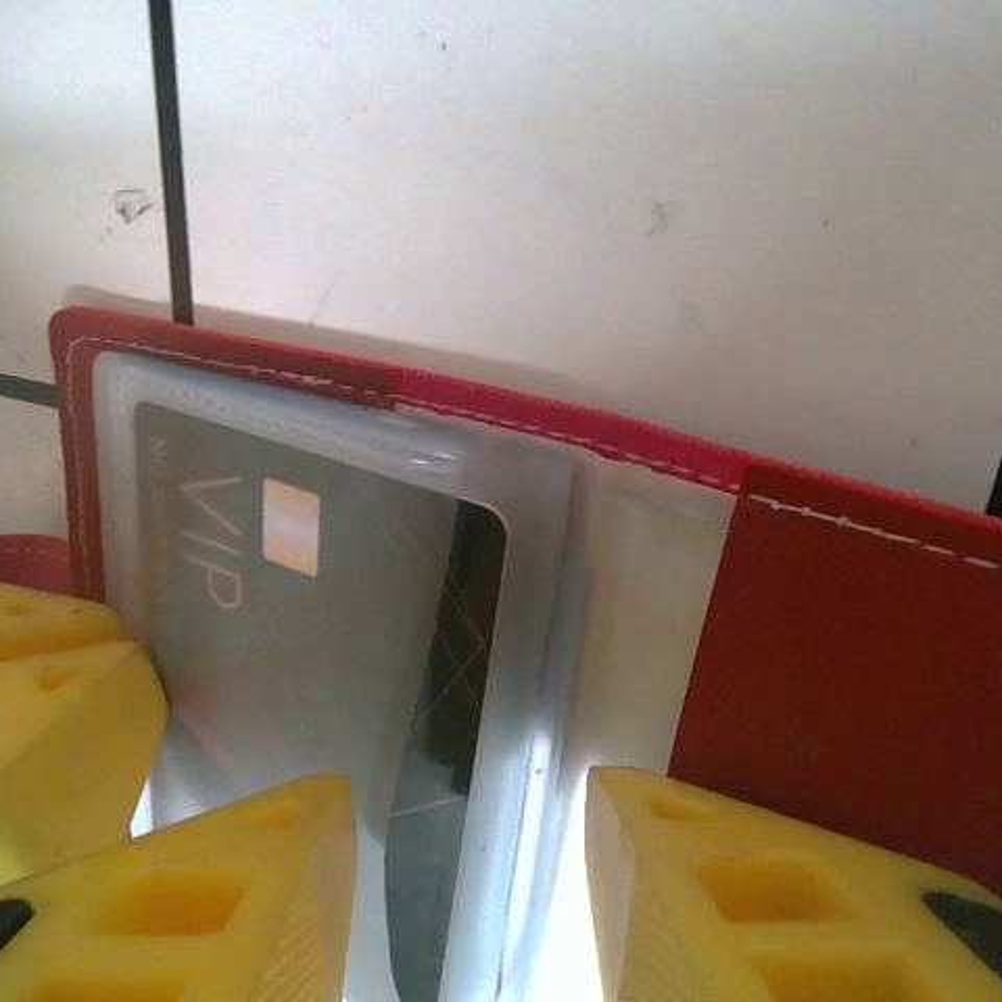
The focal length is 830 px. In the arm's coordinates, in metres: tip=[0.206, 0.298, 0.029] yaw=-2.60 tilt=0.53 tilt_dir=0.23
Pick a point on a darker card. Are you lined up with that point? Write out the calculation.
Darker card: pixel (462, 648)
Spot straight below the gripper: (487, 791)
Offset right in the picture ≈ -0.002 m
Offset up in the picture ≈ 0.019 m
Picture right, in the arm's axes = (cos(yaw), sin(yaw)) = (cos(-2.60), sin(-2.60)) = (-0.857, -0.516)
Picture up, in the arm's axes = (-sin(yaw), cos(yaw)) = (0.516, -0.857)
Move = offset right * picture right + offset up * picture up = -0.002 * (-0.857, -0.516) + 0.019 * (0.516, -0.857) = (0.012, -0.015) m
Goal = tip + move = (0.206, 0.298) + (0.012, -0.015) = (0.218, 0.283) m
Length of the move = sqrt(0.012^2 + (-0.015)^2) = 0.019 m
Lined up (within 0.02 m)? 0.019 < 0.02, so yes
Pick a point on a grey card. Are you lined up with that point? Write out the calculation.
Grey card: pixel (305, 629)
Spot straight below the gripper: (487, 791)
Offset right in the picture ≈ -0.024 m
Offset up in the picture ≈ 0.016 m
Picture right, in the arm's axes = (cos(yaw), sin(yaw)) = (cos(-2.60), sin(-2.60)) = (-0.857, -0.516)
Picture up, in the arm's axes = (-sin(yaw), cos(yaw)) = (0.516, -0.857)
Move = offset right * picture right + offset up * picture up = -0.024 * (-0.857, -0.516) + 0.016 * (0.516, -0.857) = (0.029, -0.001) m
Goal = tip + move = (0.206, 0.298) + (0.029, -0.001) = (0.235, 0.297) m
Length of the move = sqrt(0.029^2 + (-0.001)^2) = 0.029 m
Lined up (within 0.02 m)? 0.029 >= 0.02, so no
